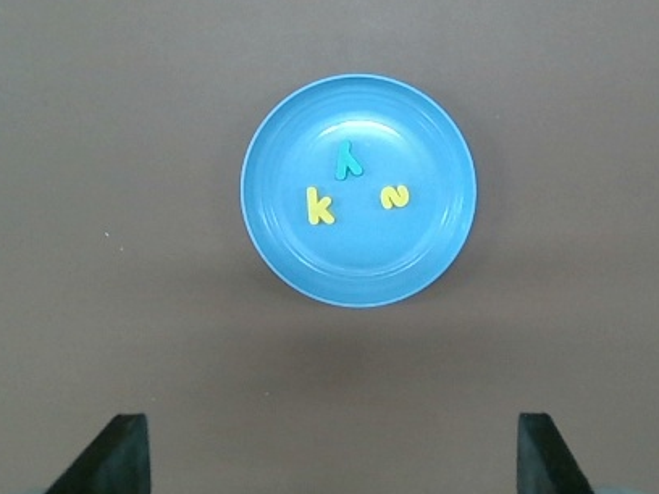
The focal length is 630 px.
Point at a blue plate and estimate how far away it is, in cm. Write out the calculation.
Location: (357, 175)
Endpoints: (241, 190), (475, 190)
Span in pixels = 475 - 241 = 234 px
Real span ≈ 19.7 cm
Distance = focal length * real span / span in pixels = 630 * 19.7 / 234 = 53.0 cm
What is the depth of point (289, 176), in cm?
54.1
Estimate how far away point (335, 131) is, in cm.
53.9
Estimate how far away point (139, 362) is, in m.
0.567
